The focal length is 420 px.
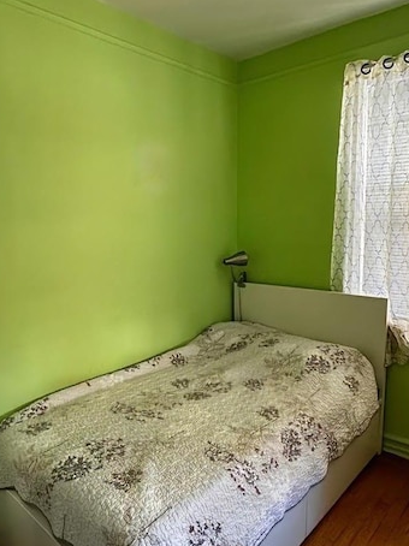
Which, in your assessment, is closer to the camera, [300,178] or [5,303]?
[5,303]

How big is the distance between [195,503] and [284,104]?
8.29 ft

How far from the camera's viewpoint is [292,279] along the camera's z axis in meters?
2.97

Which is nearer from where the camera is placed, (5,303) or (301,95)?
(5,303)

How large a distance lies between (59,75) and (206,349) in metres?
1.83

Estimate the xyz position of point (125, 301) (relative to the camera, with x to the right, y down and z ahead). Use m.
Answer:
(-0.48, 0.17, 2.49)

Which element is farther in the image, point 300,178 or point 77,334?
point 300,178

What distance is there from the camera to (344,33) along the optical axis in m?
2.63

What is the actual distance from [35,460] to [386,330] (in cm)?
198

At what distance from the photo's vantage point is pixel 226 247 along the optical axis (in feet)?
10.5

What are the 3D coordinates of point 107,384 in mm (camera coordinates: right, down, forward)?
(-533, 606, 2230)

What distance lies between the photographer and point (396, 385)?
2627mm

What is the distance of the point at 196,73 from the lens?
2.83 m

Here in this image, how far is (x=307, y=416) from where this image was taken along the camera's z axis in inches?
75.4

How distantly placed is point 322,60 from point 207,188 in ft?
3.50

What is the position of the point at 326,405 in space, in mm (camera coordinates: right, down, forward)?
(582, 646, 2055)

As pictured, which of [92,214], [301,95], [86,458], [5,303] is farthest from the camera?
[301,95]

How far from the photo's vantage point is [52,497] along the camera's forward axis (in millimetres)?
1391

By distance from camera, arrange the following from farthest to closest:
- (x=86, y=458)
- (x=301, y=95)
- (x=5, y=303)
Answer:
1. (x=301, y=95)
2. (x=5, y=303)
3. (x=86, y=458)

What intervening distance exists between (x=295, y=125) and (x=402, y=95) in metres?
0.66

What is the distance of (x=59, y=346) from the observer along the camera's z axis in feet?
7.05

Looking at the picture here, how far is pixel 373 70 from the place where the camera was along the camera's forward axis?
98.6 inches

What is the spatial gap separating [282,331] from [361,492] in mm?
1057
